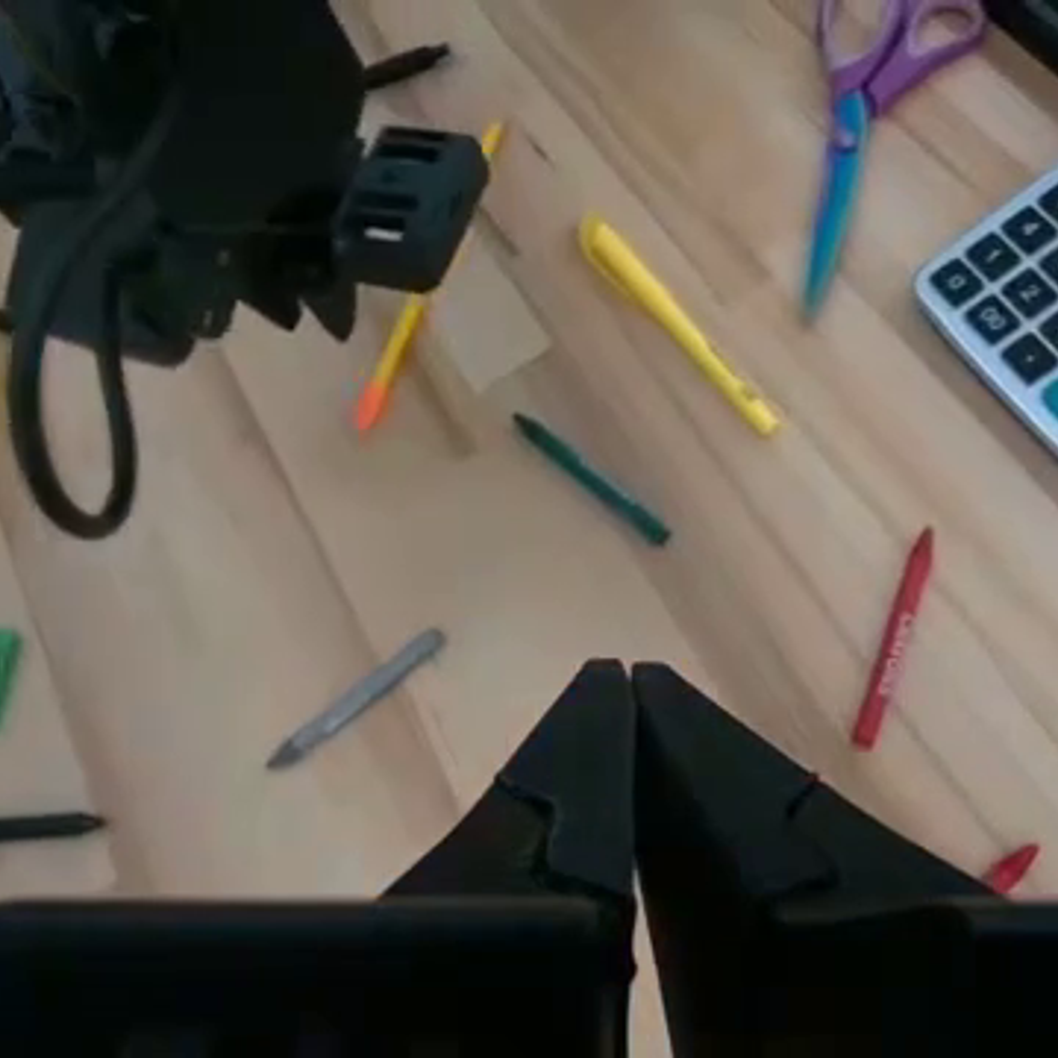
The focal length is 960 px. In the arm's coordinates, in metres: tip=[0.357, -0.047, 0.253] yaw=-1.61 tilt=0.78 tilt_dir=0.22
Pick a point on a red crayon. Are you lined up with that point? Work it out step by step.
Red crayon: at (889, 636)
Spot straight below the gripper: (750, 852)
Gap right in the image ≈ 0.057 m
Gap up in the image ≈ 0.075 m
Image right, in the arm's axes = (cos(yaw), sin(yaw)) = (cos(-1.61), sin(-1.61)) = (-0.039, -0.999)
Image up, in the arm's axes = (-sin(yaw), cos(yaw)) = (0.999, -0.039)
Move = gap right × image right + gap up × image up = 0.057 × (-0.039, -0.999) + 0.075 × (0.999, -0.039) = (0.073, -0.060) m
Goal = tip + move = (0.357, -0.047) + (0.073, -0.060) = (0.430, -0.107) m
Distance to move = √(0.073² + (-0.060)²) = 0.094 m
Lined up (within 0.02 m)? 0.094 ≥ 0.02, so no
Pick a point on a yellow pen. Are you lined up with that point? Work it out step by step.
Yellow pen: at (677, 333)
Spot straight below the gripper: (750, 852)
Gap right in the image ≈ -0.013 m
Gap up in the image ≈ 0.213 m
Image right, in the arm's axes = (cos(yaw), sin(yaw)) = (cos(-1.61), sin(-1.61)) = (-0.039, -0.999)
Image up, in the arm's axes = (-sin(yaw), cos(yaw)) = (0.999, -0.039)
Move = gap right × image right + gap up × image up = -0.013 × (-0.039, -0.999) + 0.213 × (0.999, -0.039) = (0.213, 0.005) m
Goal = tip + move = (0.357, -0.047) + (0.213, 0.005) = (0.570, -0.042) m
Distance to move = √(0.213² + 0.005²) = 0.213 m
Lined up (within 0.02 m)? 0.213 ≥ 0.02, so no
